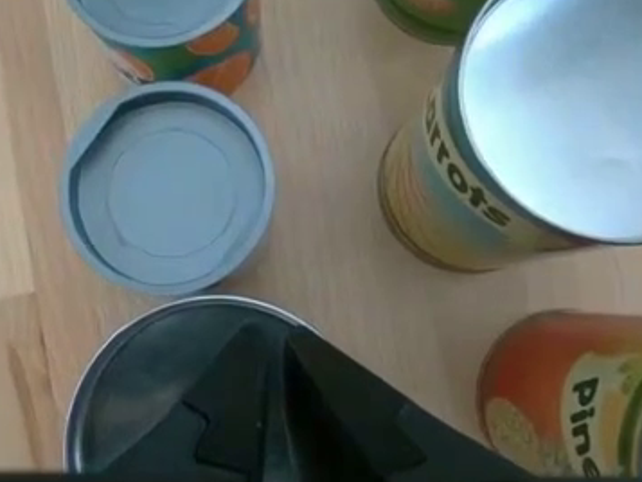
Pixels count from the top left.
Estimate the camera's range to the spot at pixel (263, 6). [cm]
24.3 cm.
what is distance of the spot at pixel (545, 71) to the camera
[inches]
5.8 in.
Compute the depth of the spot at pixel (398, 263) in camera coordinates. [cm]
23.5 cm.
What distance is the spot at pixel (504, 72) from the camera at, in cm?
14.5 cm.
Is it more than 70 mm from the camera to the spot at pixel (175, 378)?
Yes.
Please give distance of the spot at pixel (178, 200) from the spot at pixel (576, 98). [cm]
10.8 cm.
